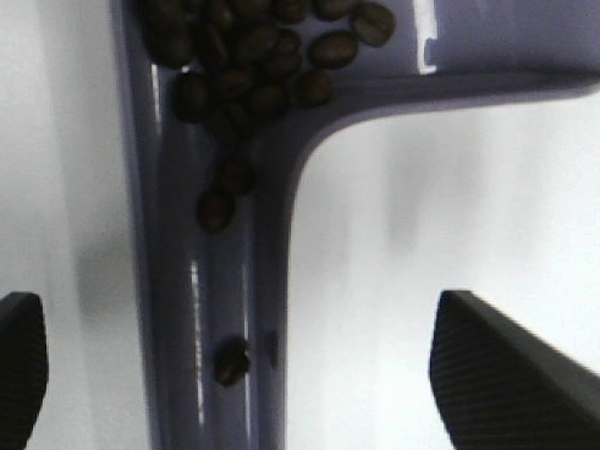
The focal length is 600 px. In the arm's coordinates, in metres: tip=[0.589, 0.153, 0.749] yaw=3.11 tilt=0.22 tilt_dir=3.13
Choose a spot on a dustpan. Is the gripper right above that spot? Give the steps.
Dustpan: at (218, 154)
Going straight down, the gripper lands at: (207, 255)
Error right in the picture ≈ 0.002 m
Error up in the picture ≈ 0.026 m
Picture right, in the arm's axes = (cos(yaw), sin(yaw)) = (cos(3.11), sin(3.11)) = (-1.000, 0.032)
Picture up, in the arm's axes = (-sin(yaw), cos(yaw)) = (-0.032, -1.000)
Move = error right × picture right + error up × picture up = 0.002 × (-1.000, 0.032) + 0.026 × (-0.032, -1.000) = (-0.003, -0.026) m
New position = tip + move = (0.589, 0.153) + (-0.003, -0.026) = (0.586, 0.127) m
Distance to move = √((-0.003)² + (-0.026)²) = 0.026 m
Lined up (within 0.02 m)? 0.026 ≥ 0.02, so no
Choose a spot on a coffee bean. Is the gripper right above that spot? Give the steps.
Coffee bean: at (254, 7)
Going straight down, the gripper lands at: (207, 255)
Error right in the picture ≈ 0.011 m
Error up in the picture ≈ 0.060 m
Picture right, in the arm's axes = (cos(yaw), sin(yaw)) = (cos(3.11), sin(3.11)) = (-1.000, 0.032)
Picture up, in the arm's axes = (-sin(yaw), cos(yaw)) = (-0.032, -1.000)
Move = error right × picture right + error up × picture up = 0.011 × (-1.000, 0.032) + 0.060 × (-0.032, -1.000) = (-0.013, -0.060) m
New position = tip + move = (0.589, 0.153) + (-0.013, -0.060) = (0.576, 0.093) m
Distance to move = √((-0.013)² + (-0.060)²) = 0.061 m
Lined up (within 0.02 m)? 0.061 ≥ 0.02, so no
